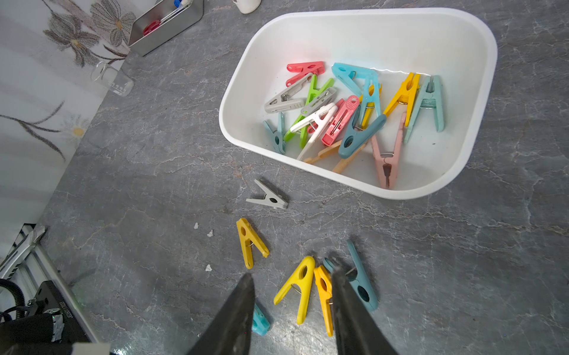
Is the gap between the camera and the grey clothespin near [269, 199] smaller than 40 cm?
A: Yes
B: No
A
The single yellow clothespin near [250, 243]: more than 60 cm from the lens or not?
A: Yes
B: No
B
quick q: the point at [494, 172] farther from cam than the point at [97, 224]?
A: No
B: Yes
A
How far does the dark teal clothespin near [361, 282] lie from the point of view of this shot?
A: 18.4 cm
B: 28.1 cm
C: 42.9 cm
A
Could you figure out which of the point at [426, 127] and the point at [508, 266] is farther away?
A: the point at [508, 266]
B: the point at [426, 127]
B
